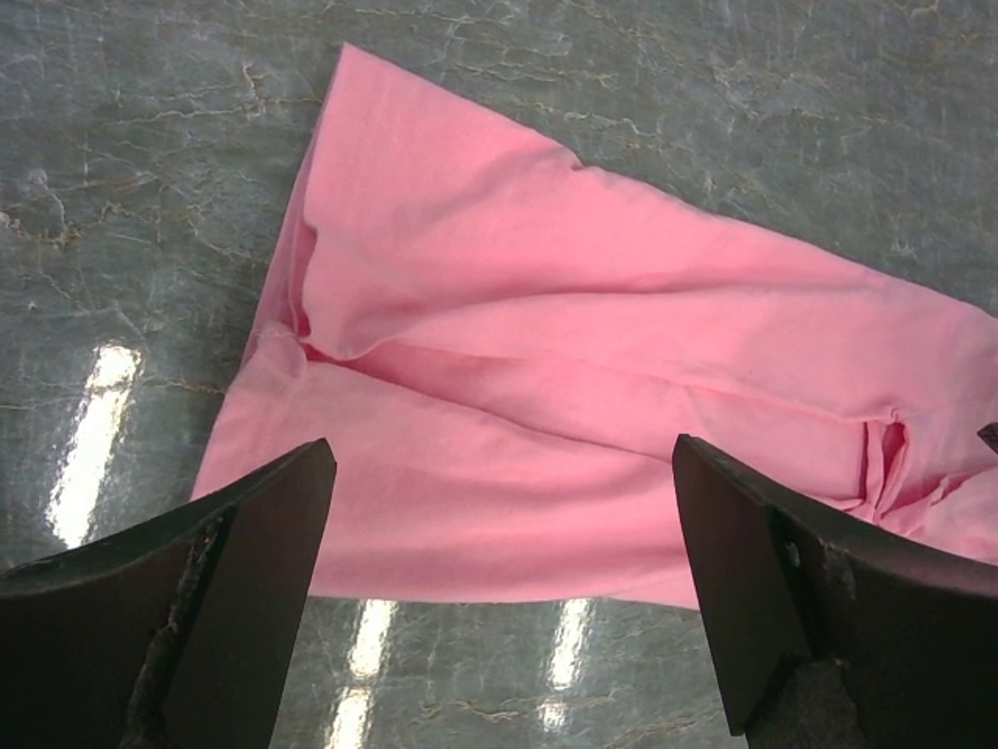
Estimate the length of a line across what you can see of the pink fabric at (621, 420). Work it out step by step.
Physical size ≈ 21.4 cm
Opposite edges: (548, 598), (707, 216)
Size in the image = √((707 − 548)² + (598 − 216)²) = 414 px
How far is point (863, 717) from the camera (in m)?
0.072
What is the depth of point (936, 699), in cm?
6.1
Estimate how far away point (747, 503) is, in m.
0.102
